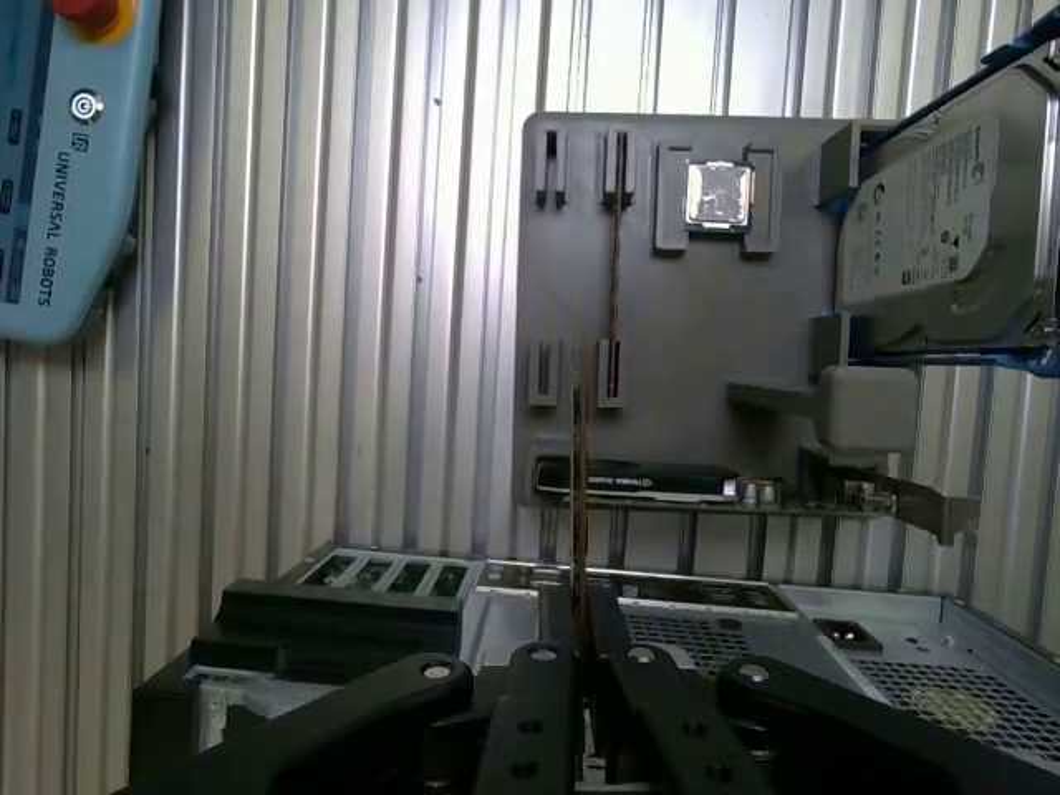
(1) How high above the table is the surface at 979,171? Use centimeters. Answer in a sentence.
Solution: The surface at 979,171 is 11.6 cm above the table.
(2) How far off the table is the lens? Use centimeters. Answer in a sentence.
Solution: The camera is 36.4 cm above the table.
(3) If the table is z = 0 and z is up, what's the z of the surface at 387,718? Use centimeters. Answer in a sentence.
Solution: Relative to the table, the height of the surface at 387,718 is 27.3 cm.
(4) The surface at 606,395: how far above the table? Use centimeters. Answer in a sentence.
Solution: The surface at 606,395 is 2.2 cm above the table.
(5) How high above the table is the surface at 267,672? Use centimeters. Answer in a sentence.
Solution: The surface at 267,672 is 15.3 cm above the table.
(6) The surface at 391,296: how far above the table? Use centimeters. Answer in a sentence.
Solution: Relative to the table, the height of the surface at 391,296 is 0.0 cm.
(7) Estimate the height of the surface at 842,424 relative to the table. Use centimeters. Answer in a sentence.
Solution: Relative to the table, the height of the surface at 842,424 is 14.0 cm.
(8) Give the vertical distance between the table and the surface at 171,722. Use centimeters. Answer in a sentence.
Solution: Relative to the table, the height of the surface at 171,722 is 16.7 cm.
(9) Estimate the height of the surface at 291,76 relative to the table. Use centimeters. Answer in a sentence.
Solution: Measured up from the table, the surface at 291,76 is at 0.0 cm.
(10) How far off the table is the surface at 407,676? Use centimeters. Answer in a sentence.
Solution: Relative to the table, the height of the surface at 407,676 is 26.3 cm.
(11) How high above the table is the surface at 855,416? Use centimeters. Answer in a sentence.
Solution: Relative to the table, the height of the surface at 855,416 is 14.0 cm.
